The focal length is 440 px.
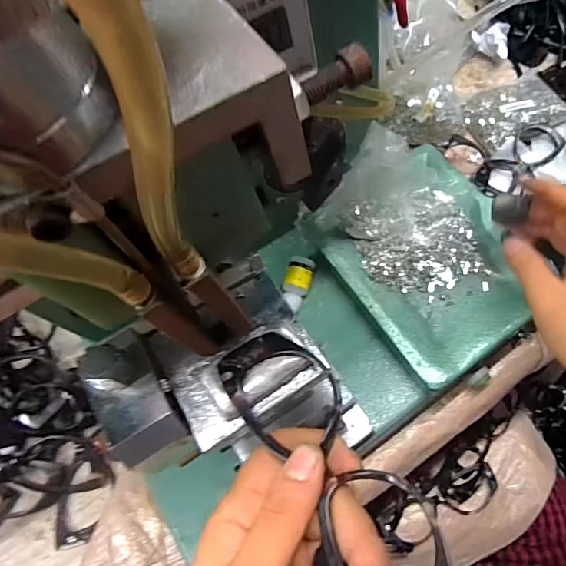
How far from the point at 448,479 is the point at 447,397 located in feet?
0.62

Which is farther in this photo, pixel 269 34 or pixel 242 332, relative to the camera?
pixel 269 34

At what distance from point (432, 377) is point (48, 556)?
0.35 m

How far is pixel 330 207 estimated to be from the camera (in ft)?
1.31

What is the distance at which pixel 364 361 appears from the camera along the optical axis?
37.1 cm

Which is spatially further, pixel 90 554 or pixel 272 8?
pixel 90 554

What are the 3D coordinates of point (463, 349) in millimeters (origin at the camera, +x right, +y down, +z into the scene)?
(145, 53, 330)

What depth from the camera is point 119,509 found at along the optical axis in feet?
1.29

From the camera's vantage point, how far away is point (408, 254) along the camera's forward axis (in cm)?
37.5

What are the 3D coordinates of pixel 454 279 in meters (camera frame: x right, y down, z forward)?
(0.151, -0.003, 0.364)

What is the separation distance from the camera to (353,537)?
17.6 centimetres

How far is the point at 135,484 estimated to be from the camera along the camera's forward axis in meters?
0.40

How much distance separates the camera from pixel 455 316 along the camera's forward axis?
350mm

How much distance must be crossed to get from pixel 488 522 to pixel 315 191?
42.6cm

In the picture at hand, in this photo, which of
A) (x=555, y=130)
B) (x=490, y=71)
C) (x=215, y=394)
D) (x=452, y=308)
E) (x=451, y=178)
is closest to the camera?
(x=215, y=394)

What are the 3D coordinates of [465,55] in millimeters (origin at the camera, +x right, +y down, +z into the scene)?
(257, -317, 575)

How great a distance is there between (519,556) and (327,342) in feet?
1.08

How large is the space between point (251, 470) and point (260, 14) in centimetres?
23.8

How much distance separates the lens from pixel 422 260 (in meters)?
0.37

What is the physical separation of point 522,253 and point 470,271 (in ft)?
0.28

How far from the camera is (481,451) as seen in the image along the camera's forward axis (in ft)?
1.70

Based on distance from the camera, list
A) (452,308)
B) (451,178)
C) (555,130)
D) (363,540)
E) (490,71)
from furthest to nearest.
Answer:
(490,71) > (555,130) > (451,178) > (452,308) > (363,540)

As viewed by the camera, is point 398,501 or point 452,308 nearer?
point 452,308
